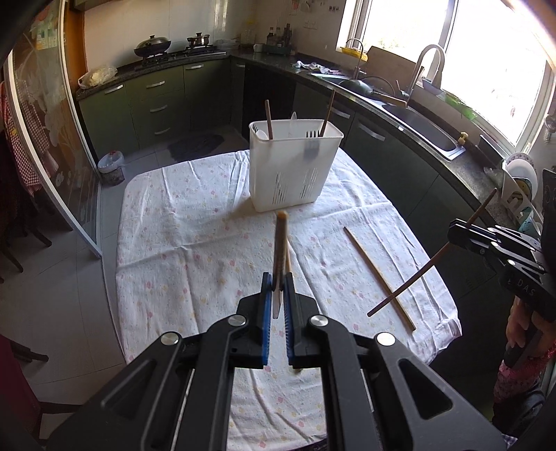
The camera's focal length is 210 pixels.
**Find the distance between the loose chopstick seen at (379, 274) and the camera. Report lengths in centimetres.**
about 33.8 cm

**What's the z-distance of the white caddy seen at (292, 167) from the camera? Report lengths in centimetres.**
about 32.6 cm

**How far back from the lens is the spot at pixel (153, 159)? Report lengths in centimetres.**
about 155.6 cm

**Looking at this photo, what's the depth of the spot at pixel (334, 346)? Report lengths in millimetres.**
about 65 mm

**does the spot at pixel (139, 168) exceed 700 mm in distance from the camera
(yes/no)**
yes

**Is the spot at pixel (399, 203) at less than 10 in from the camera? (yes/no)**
no

